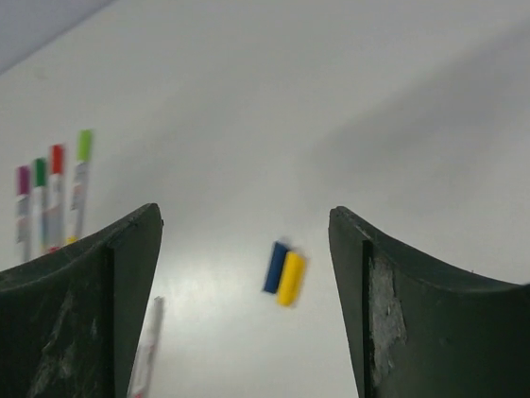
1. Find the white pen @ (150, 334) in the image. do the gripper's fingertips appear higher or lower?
higher
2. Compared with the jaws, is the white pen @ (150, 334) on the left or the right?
left
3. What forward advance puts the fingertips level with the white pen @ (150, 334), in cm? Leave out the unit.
1.1
